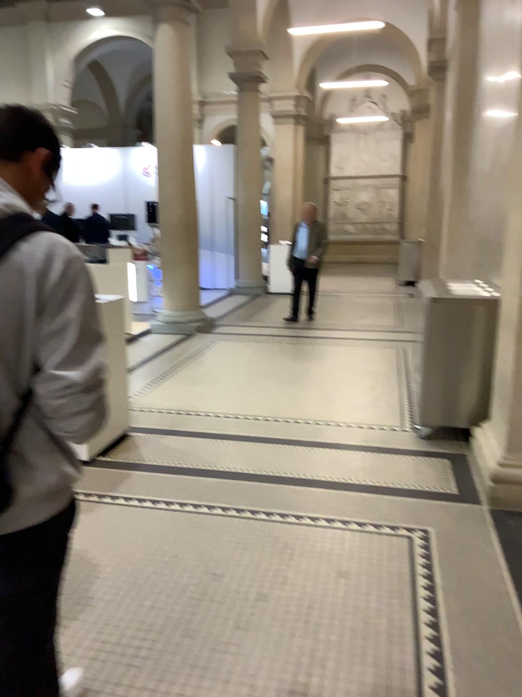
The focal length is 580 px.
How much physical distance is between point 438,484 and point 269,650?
5.51 feet

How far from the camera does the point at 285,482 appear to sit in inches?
136

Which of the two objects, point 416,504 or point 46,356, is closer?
point 46,356

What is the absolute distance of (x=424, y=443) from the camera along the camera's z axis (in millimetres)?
4031

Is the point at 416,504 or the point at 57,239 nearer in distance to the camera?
the point at 57,239

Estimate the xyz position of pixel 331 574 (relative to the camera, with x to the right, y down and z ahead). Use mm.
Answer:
(303, 993, 2527)

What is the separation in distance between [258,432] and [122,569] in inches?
71.7

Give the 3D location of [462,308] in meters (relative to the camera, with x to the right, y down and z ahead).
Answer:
(1.31, -0.25, 3.79)

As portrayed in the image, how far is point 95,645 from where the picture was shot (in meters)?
2.12

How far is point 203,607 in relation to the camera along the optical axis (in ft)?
7.60

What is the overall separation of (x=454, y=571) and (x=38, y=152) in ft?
7.66

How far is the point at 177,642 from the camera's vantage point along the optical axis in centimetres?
213

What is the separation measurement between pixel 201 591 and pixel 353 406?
2640 mm

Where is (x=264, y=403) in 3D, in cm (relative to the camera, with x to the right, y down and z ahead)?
(1, 48, 488)

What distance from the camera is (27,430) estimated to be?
3.60 ft

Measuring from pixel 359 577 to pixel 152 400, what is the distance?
9.31 feet

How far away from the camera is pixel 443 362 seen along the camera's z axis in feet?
12.7

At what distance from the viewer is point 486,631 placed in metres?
2.18

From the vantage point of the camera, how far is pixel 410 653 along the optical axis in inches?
82.0

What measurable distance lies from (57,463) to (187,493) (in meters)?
2.23
